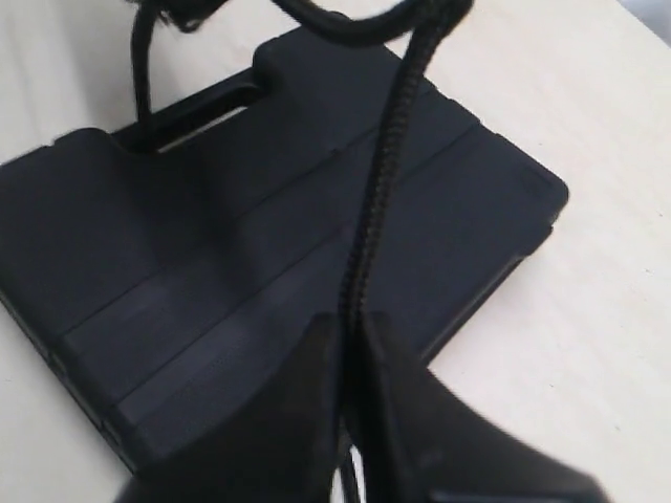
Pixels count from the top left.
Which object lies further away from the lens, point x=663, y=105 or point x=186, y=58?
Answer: Point x=663, y=105
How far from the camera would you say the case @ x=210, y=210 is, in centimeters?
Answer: 25.5 centimeters
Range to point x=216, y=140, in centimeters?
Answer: 27.9 centimeters
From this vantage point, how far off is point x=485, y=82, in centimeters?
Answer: 43.7 centimeters
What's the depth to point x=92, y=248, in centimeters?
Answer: 23.5 centimeters
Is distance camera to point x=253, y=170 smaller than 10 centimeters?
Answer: No
